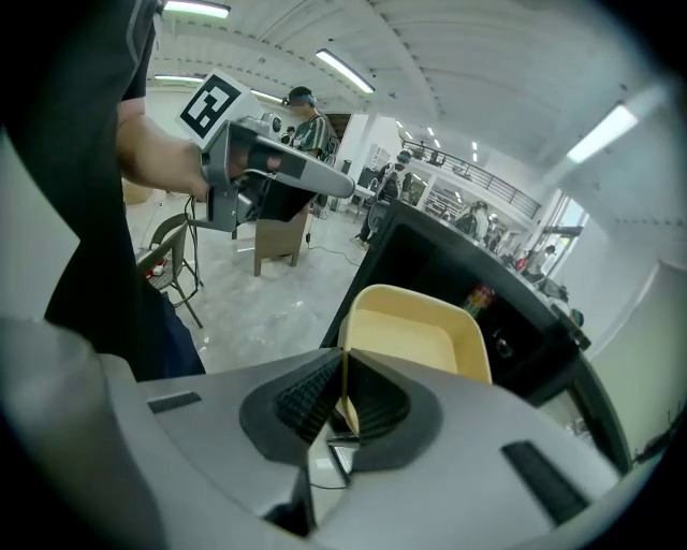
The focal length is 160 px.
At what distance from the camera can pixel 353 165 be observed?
11.258ft

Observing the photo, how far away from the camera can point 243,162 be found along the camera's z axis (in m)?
0.125

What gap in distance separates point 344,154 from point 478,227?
361.4cm

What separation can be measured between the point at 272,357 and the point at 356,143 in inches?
181.08

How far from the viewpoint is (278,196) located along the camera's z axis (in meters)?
0.170

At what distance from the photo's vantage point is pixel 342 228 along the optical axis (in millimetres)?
3078

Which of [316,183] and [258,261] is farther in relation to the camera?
[258,261]

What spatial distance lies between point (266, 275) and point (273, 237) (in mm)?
382

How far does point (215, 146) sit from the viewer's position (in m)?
0.102

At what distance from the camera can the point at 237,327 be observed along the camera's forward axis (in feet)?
3.132

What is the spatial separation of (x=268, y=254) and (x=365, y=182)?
126.84 inches

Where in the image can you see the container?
[420,333]

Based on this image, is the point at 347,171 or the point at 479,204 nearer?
the point at 479,204

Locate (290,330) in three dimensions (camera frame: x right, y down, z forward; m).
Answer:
(-0.398, 0.408, 1.097)

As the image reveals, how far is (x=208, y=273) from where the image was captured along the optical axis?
1.171 metres

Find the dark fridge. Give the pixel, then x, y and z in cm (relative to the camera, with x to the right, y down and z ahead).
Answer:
[472,285], at (30.7, 2.8, 33.4)

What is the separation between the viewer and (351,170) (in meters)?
3.488

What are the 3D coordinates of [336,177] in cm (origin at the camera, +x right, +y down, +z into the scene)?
(-0.9, -9.1, 14.1)

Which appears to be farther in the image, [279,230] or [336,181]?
[279,230]
